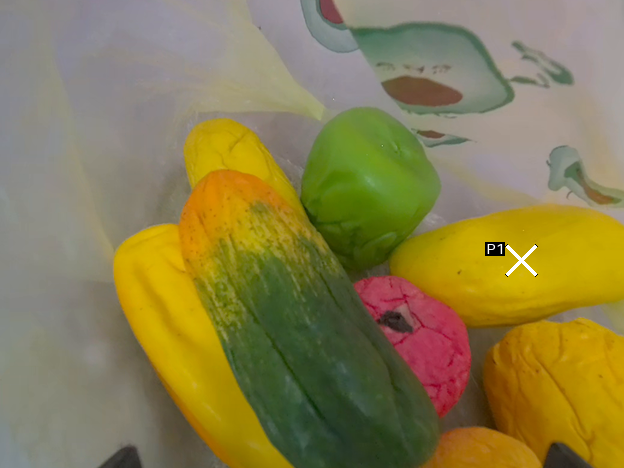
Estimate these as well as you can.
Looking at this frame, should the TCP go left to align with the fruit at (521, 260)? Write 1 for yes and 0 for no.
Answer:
0
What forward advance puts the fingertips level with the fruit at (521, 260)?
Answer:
10.0 cm
